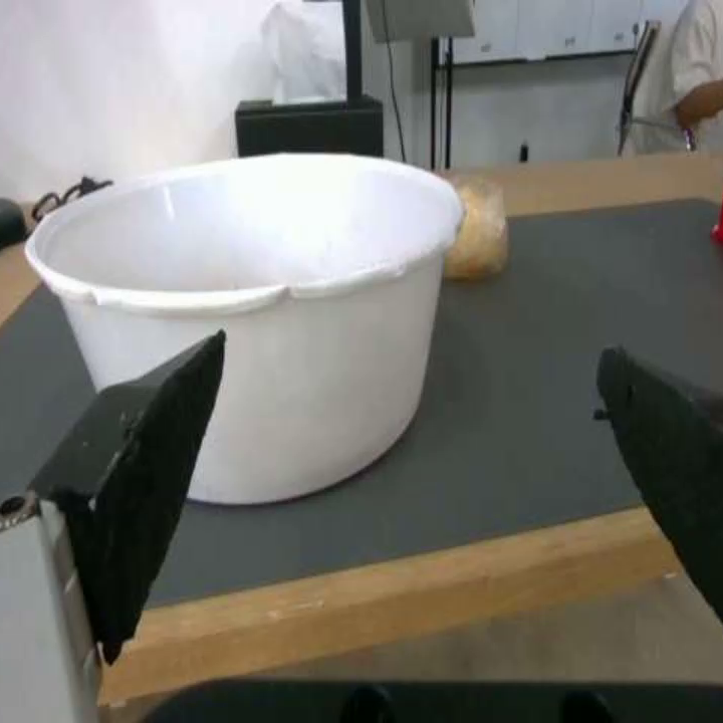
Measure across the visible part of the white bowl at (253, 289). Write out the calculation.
Actual size: about 21.8 cm
Endpoints: (231, 160), (289, 498)
Apparent size = sqrt((289 - 231)^2 + (498 - 160)^2) = 343 px
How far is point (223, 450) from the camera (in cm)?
21.7
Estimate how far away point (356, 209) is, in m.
0.35
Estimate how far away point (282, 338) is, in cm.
19.4
